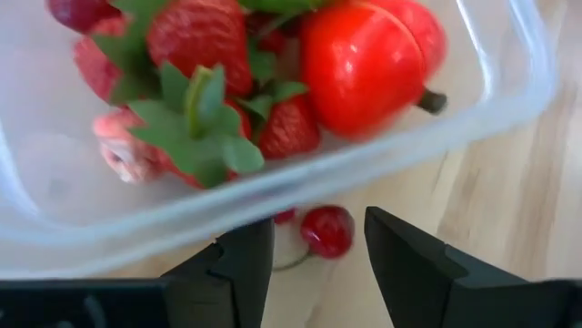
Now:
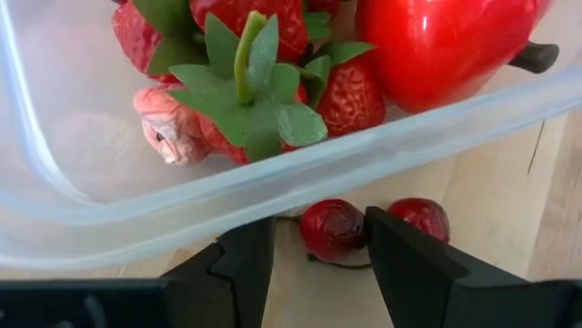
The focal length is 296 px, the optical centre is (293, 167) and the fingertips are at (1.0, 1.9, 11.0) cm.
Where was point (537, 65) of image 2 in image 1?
[433, 109]
